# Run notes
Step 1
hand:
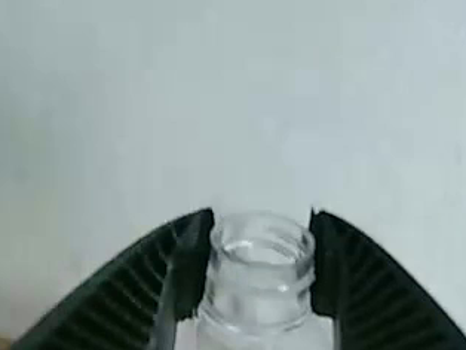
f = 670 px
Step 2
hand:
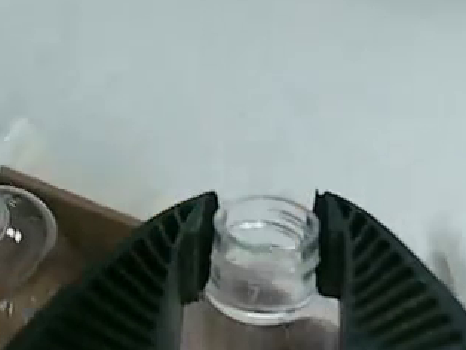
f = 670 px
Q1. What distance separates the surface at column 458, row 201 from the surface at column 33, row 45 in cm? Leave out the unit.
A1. 25.6

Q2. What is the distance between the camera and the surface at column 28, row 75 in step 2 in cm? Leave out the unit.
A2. 39.0

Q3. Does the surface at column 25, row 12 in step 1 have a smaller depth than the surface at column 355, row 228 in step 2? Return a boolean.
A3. false

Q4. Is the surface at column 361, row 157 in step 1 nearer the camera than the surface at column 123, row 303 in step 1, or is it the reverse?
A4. surface at column 123, row 303 in step 1

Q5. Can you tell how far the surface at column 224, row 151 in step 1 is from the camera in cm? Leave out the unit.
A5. 32.4

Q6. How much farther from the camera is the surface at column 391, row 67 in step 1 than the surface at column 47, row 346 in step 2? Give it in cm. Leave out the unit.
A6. 23.8

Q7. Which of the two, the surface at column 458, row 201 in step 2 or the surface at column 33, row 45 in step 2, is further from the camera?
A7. surface at column 33, row 45 in step 2

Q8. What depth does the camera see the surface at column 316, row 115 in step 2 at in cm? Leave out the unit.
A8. 36.9

